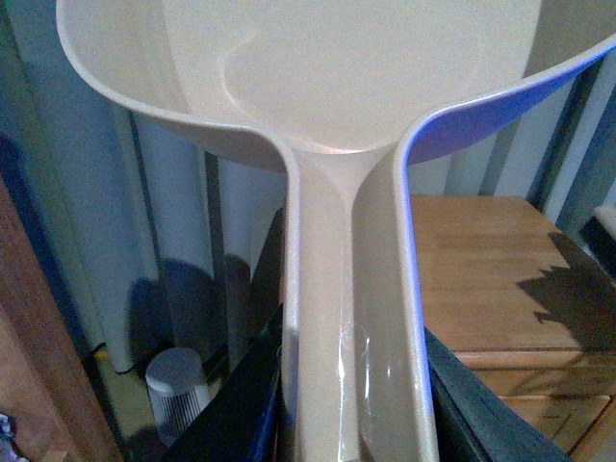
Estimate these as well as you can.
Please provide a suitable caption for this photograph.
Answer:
A pale object with a broad top and a narrow stem fills the foreground of a room with brown wooden furniture.
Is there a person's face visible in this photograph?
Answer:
No, none is visible.
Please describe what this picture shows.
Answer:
The picture shows a smooth, pale beige-pink object with blue edging close to the camera, with brown wooden furniture, a grey cylindrical item and bluish-grey panels behind it.
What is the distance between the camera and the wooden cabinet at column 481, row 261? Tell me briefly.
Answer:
Depth: 0.605 m.
